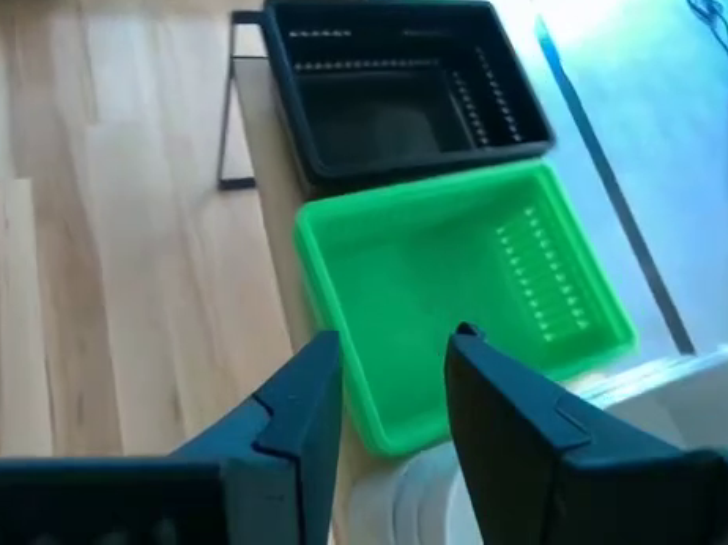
The forward distance from the fingertips along the gripper's pointing direction to the green basket at column 438, row 252 is 205 mm.
The remaining forward travel before the fingers are even with the black basket at column 410, row 103 is 278 mm.
